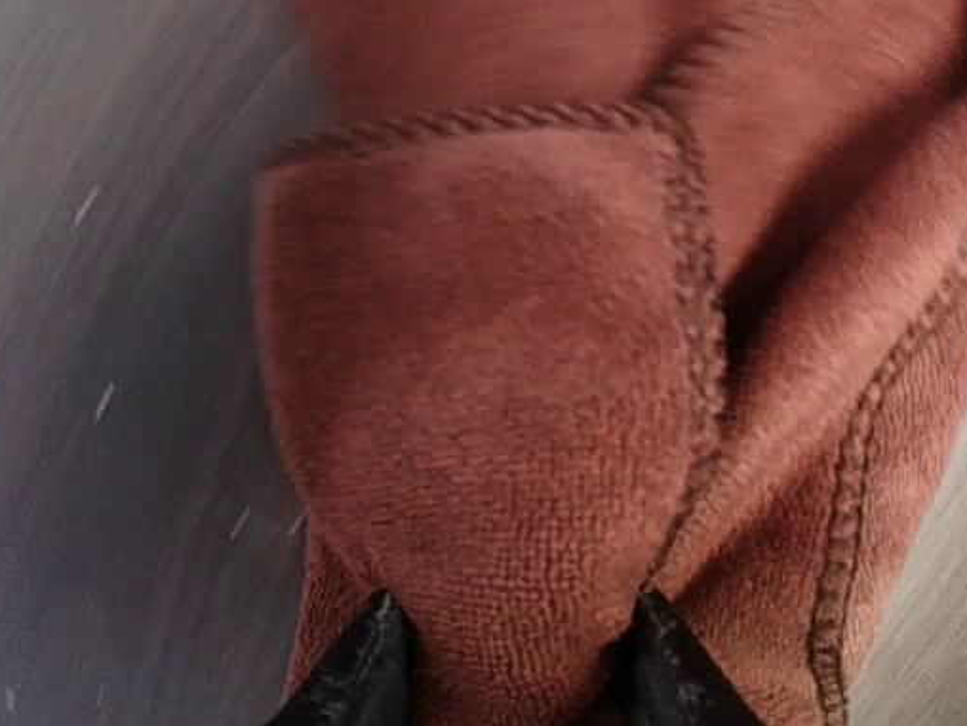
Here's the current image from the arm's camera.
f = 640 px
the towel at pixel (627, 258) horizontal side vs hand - Right
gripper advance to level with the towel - 2.6 cm
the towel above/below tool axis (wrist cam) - Up 5.2 cm
